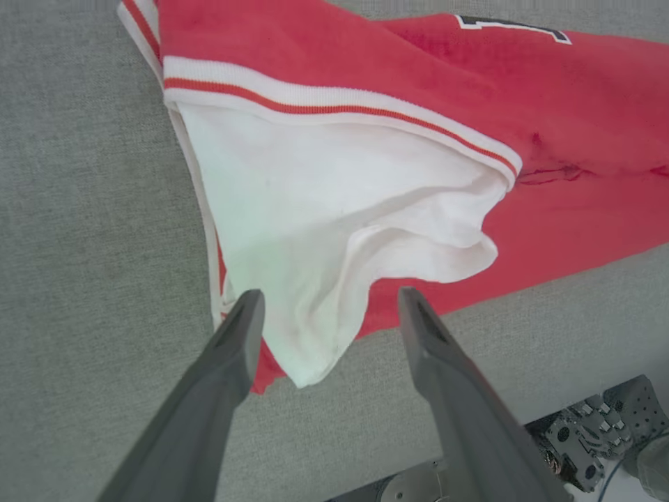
Which is nearer to the camera, would you say: the spot at <499, 40> or the spot at <84, 111>?
=> The spot at <84, 111>.
Give me the depth of the spot at <281, 485>. Report lengths in centimetres.
=> 20.9 centimetres.
how far away is the spot at <423, 94> from the camera in this shot
Report lengths in centimetres.
=> 17.3 centimetres.
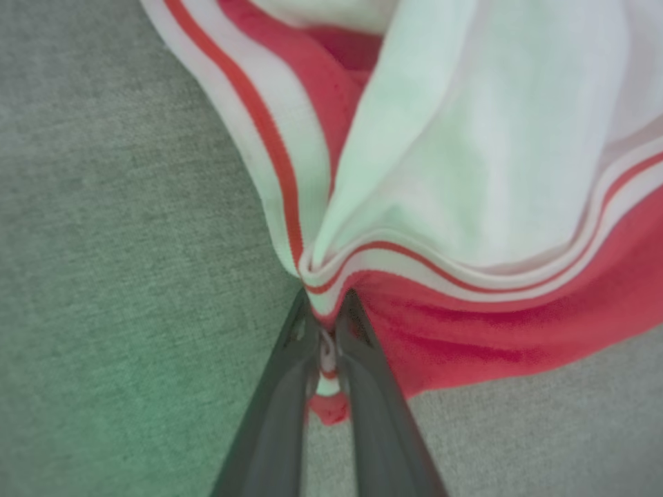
Give me the depth of the spot at <64, 340>. Report lengths in centimetres.
=> 9.6 centimetres.
how far away is the spot at <129, 234> from the camera in this shot
Report lengths in centimetres.
=> 9.2 centimetres.
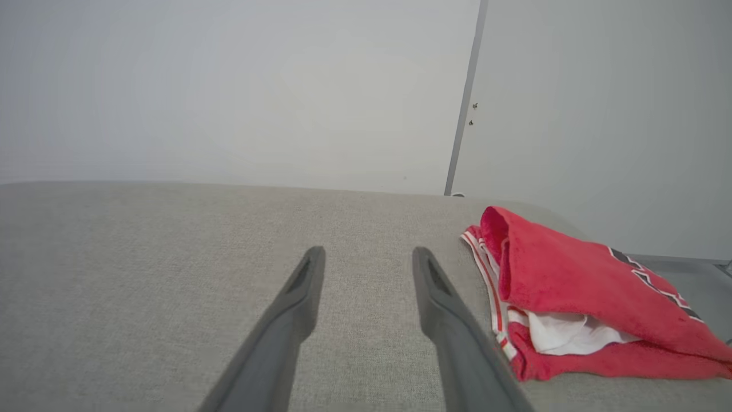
Give me the depth of the spot at <309, 150>. Report lengths in centimetres.
=> 63.8 centimetres.
how far away is the spot at <364, 378> from the camera in this shot
Report lengths in centimetres.
=> 20.1 centimetres.
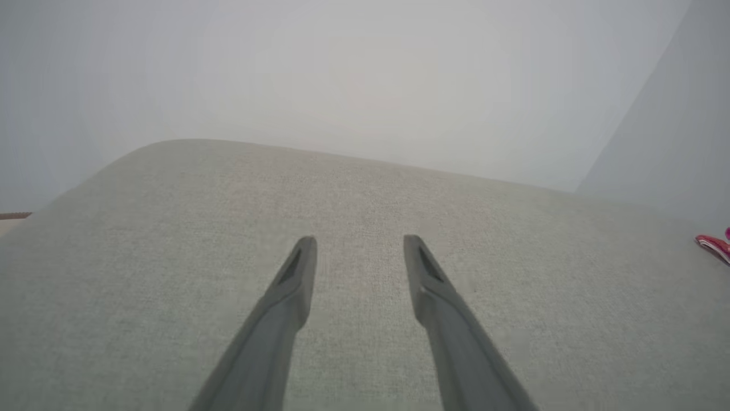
Give me the depth of the spot at <567, 242>. Report lengths in centimetres.
=> 30.3 centimetres.
how far away is the spot at <605, 303> from the camera in this shot
Report lengths in centimetres.
=> 24.5 centimetres.
